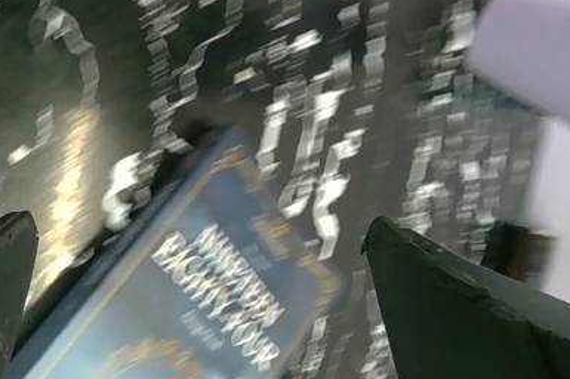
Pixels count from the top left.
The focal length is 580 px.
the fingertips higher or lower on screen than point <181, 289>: higher
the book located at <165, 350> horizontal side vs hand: left
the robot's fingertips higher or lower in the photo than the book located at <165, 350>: higher
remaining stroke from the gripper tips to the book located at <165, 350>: 0.033 meters
